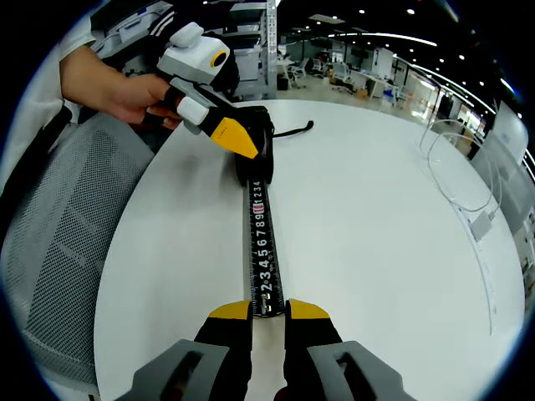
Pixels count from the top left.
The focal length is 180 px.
The tape measure at (266, 284) has a depth from the camera of 4.5 inches.
Measured across, the tape measure at (266, 284) comes to 0.8 inches.
